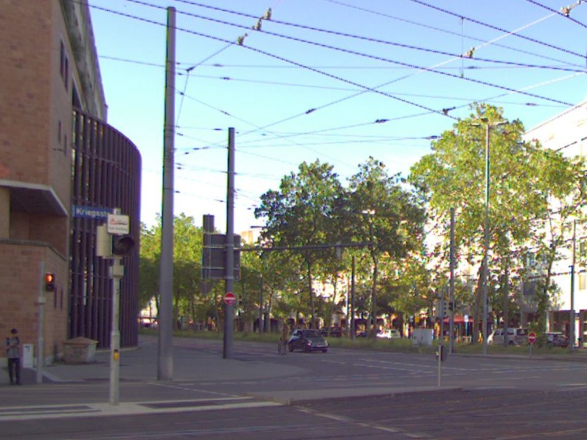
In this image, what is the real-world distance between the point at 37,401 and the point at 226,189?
25.9m

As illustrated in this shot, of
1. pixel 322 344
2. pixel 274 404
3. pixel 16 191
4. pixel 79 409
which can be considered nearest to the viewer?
pixel 79 409

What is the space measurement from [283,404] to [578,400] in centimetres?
607

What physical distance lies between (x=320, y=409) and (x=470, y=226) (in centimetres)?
5086

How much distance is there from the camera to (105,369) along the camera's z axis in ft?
87.0

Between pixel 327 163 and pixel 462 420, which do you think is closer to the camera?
pixel 462 420

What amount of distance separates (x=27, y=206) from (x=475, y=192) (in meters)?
37.2

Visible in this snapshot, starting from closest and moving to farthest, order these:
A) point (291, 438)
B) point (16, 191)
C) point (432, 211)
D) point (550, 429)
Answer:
point (291, 438)
point (550, 429)
point (16, 191)
point (432, 211)

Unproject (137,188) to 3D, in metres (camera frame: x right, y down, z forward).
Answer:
(-9.64, -1.78, 49.31)

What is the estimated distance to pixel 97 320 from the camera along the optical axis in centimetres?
4054

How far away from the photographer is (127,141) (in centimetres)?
4577

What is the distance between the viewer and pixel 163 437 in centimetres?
973

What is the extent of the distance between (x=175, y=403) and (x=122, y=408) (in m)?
1.09

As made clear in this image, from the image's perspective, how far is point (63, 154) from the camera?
3625cm

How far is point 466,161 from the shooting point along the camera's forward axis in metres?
58.6

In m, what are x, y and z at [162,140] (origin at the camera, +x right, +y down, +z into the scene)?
(-4.13, -2.37, 25.42)

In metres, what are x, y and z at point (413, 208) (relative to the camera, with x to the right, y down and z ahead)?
(8.90, -0.82, 55.10)

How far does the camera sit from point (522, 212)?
5536 cm

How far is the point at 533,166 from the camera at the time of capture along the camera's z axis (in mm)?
53701

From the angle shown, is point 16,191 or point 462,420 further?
point 16,191

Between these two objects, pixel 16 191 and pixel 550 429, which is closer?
pixel 550 429

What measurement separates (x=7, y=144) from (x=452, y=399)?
20.8 meters

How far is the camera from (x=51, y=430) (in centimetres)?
1046
